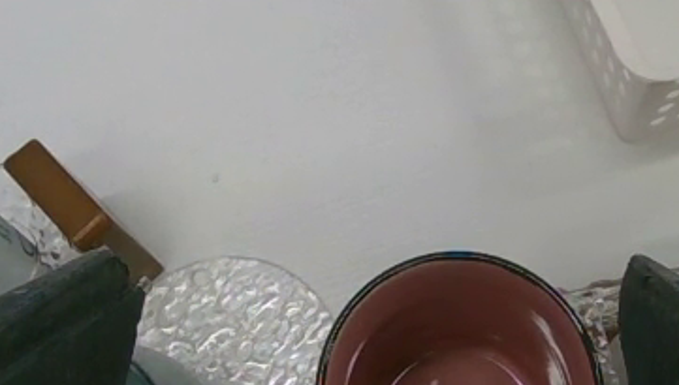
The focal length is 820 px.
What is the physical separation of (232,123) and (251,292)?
0.099m

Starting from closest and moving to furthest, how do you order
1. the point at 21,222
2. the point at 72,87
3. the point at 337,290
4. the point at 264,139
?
the point at 21,222 → the point at 337,290 → the point at 264,139 → the point at 72,87

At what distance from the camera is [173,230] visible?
0.434 meters

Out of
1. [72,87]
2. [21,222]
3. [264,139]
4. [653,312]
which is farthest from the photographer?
[72,87]

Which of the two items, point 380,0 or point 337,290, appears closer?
point 337,290

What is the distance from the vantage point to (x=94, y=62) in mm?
482

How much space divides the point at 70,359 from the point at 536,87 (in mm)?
358

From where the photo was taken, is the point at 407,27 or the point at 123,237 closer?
the point at 123,237

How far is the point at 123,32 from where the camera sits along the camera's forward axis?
0.488 m

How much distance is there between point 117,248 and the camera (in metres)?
0.371

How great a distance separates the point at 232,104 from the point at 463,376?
0.674 ft

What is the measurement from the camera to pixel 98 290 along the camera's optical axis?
0.135 m

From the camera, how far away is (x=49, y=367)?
11.7cm

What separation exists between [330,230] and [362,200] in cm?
2.3

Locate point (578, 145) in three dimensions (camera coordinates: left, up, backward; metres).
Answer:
(-0.127, 0.025, -0.423)

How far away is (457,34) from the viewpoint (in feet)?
1.505

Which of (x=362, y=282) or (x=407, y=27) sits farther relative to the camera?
(x=407, y=27)

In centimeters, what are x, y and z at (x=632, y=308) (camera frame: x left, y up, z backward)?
(-5.0, -2.0, -13.6)

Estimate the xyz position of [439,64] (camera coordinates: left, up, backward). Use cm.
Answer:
(-5.6, 7.2, -45.3)

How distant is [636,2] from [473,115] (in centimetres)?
11.7

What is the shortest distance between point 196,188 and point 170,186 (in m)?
0.015

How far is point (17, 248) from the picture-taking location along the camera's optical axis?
35.0cm

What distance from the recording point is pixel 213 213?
43.5cm
